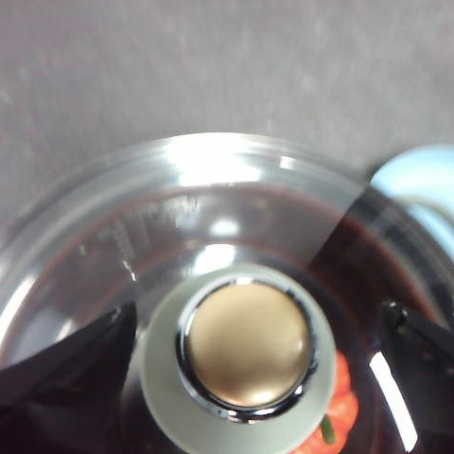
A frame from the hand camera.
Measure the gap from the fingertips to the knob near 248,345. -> 10 millimetres
